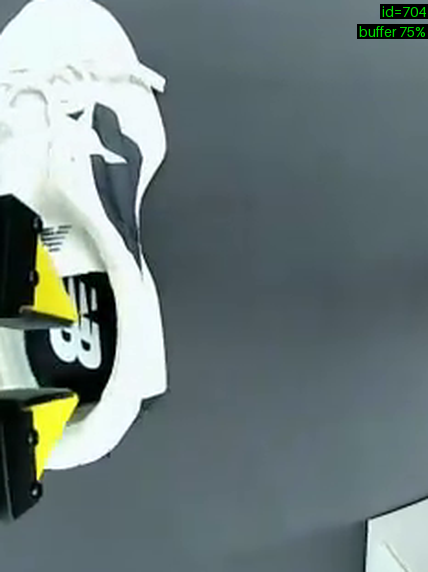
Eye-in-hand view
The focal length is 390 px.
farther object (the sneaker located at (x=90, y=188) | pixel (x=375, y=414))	pixel (x=375, y=414)
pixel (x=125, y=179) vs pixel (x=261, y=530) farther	pixel (x=261, y=530)
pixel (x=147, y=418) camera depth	24.4 centimeters
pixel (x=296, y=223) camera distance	25.6 centimeters
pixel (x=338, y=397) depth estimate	25.9 centimeters
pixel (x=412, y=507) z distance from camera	26.1 centimeters
